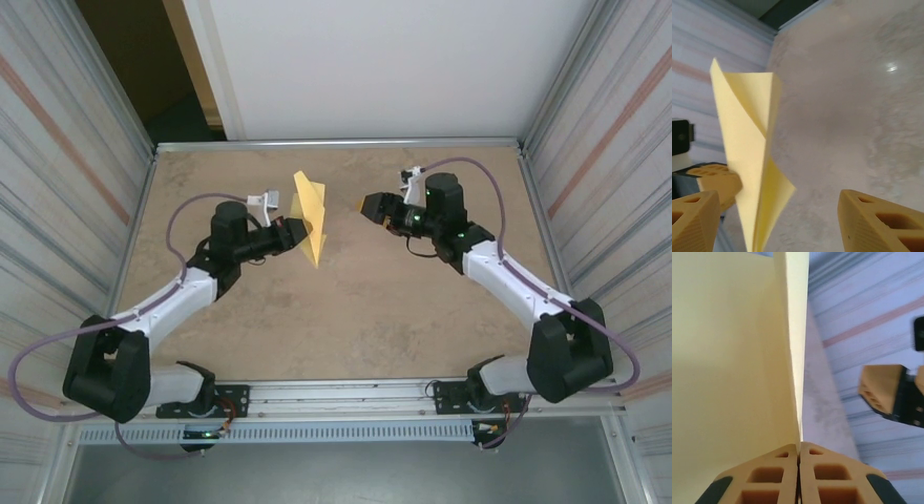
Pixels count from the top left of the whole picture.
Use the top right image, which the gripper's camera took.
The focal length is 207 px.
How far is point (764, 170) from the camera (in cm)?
19.0
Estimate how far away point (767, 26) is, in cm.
77.2
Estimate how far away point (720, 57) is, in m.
0.714
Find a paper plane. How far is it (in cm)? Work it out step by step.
Position in the image: (748, 157)
Endpoints: (744, 73), (771, 231)
Apparent size = sqrt((771 - 744)^2 + (231 - 73)^2) = 160 px
True size: about 15.6 cm
Distance = focal length * true size / apparent size = 207 * 15.6 / 160 = 20.2 cm
